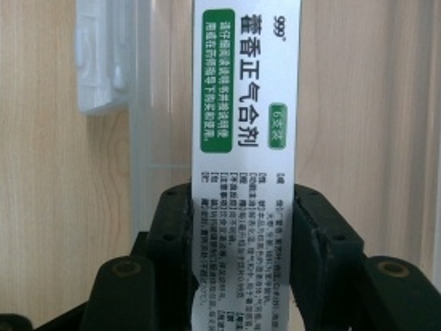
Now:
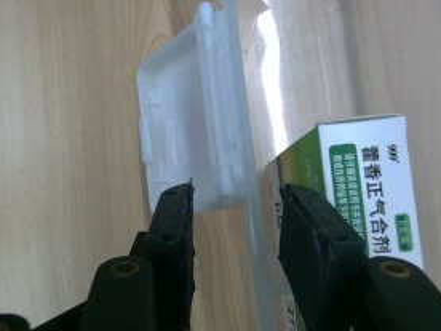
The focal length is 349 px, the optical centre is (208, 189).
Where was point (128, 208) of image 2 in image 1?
[73, 115]
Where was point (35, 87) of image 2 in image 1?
out of view
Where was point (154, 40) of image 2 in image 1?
out of view
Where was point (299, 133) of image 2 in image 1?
hidden
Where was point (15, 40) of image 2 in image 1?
out of view
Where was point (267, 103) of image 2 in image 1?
hidden
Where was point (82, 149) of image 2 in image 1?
[35, 56]
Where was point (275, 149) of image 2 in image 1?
hidden
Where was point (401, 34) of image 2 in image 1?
out of view
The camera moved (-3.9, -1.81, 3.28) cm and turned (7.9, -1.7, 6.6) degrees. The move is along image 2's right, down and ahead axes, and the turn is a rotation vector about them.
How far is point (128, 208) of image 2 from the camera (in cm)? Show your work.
Match in image 1: (73, 115)
Lens distortion: small
Without the rotation = (73, 115) rotated by (-7.9, 1.7, -6.6) degrees = (82, 179)
Shift in x = 82 - 128 = -46 px
Pixels from centre = 82 - 208 = -126 px
Depth = (focal length * move right - pixels from centre * move ahead) / shift = (349 * (-3.9) - (-126) * 3.28) / (-46) = (-1361.1 - (-413.28)) / (-46) = -947.82 / (-46) = 20.6 cm
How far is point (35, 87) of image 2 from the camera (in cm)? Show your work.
Match in image 1: out of view, so can't triangulate
Depth: about 20.7 cm
